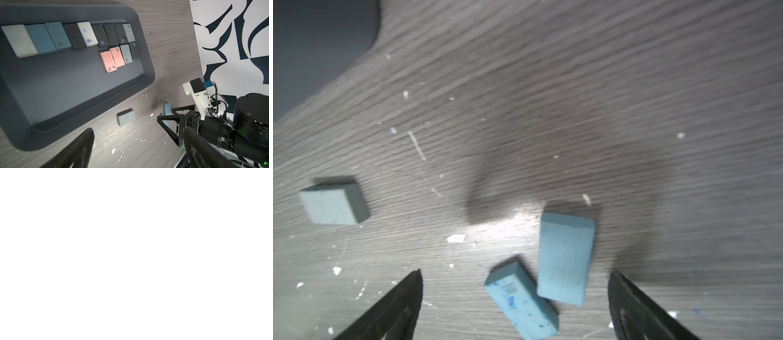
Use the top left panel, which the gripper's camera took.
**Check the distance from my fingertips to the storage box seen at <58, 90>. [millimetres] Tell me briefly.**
The storage box seen at <58, 90> sits 171 mm from the gripper's fingertips.

